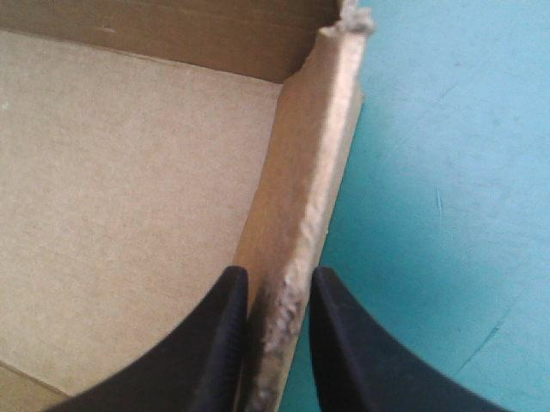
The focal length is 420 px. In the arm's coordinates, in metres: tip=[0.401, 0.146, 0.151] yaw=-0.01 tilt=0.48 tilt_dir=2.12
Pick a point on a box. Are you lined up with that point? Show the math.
Box: pixel (113, 197)
Going straight down, the gripper lands at: (317, 264)
Error right in the picture ≈ -0.100 m
Error up in the picture ≈ 0.028 m
Picture right, in the arm's axes = (cos(yaw), sin(yaw)) = (cos(-0.01), sin(-0.01)) = (1.000, -0.010)
Picture up, in the arm's axes = (-sin(yaw), cos(yaw)) = (0.010, 1.000)
Move = error right * picture right + error up * picture up = -0.100 * (1.000, -0.010) + 0.028 * (0.010, 1.000) = (-0.100, 0.029) m
Target = tip + move = (0.401, 0.146) + (-0.100, 0.029) = (0.301, 0.175) m
Distance to move = sqrt((-0.100)^2 + 0.029^2) = 0.104 m
Lined up (within 0.02 m)? 0.104 >= 0.02, so no
